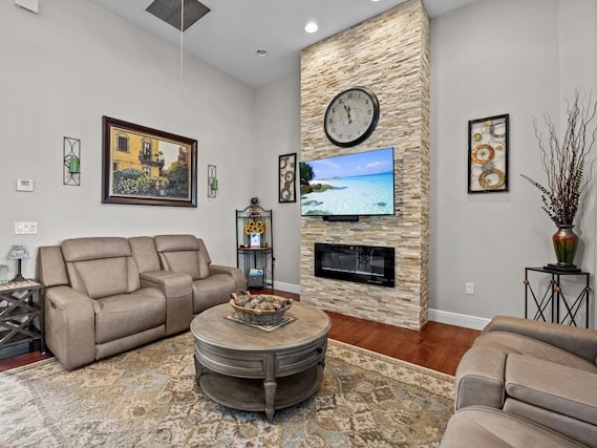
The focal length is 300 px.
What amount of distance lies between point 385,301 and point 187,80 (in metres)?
3.97

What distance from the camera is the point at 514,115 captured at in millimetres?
3103

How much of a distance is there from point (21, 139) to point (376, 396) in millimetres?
3724

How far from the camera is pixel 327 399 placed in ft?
6.38

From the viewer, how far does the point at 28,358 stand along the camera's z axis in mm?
2390

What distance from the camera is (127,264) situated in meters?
3.13

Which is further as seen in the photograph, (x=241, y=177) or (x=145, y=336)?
(x=241, y=177)

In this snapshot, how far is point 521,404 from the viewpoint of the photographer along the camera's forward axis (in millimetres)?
1189

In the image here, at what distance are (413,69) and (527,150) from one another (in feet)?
4.60

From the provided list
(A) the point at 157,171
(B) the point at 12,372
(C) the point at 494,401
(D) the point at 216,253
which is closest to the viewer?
(C) the point at 494,401

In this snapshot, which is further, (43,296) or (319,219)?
(319,219)

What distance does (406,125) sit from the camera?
3.33 m

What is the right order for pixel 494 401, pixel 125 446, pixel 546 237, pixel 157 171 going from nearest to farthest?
1. pixel 494 401
2. pixel 125 446
3. pixel 546 237
4. pixel 157 171

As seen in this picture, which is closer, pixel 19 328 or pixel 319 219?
pixel 19 328

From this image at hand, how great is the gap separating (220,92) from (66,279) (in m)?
3.39

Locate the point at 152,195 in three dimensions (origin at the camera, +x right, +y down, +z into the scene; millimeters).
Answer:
(-1877, -362, 3692)

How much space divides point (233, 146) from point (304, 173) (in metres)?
1.53

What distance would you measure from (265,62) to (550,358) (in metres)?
4.56

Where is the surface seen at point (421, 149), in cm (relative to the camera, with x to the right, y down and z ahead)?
(132, -81, 328)

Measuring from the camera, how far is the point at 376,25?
3476 mm

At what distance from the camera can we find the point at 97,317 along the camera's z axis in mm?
2291

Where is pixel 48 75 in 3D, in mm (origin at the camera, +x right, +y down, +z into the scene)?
(-2475, -1473, 2799)

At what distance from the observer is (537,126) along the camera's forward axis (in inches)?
118
